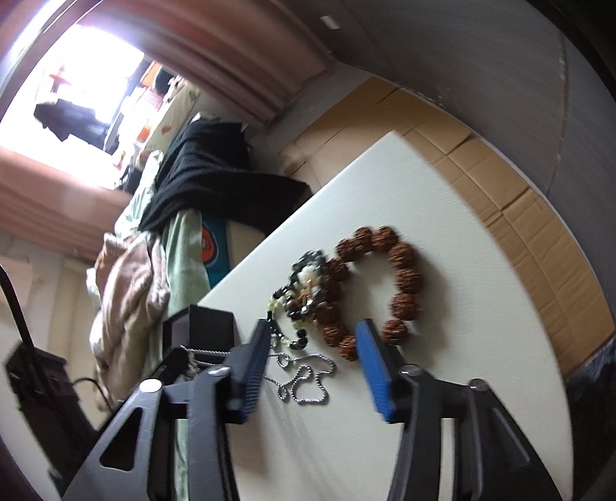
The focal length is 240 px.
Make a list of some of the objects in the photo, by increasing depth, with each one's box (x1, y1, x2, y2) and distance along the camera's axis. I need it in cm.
silver chain necklace: [182, 346, 337, 405], 18.8 cm
black box: [162, 305, 235, 363], 22.4 cm
beige blanket: [90, 232, 170, 406], 47.6 cm
black cloth: [139, 119, 306, 235], 67.7 cm

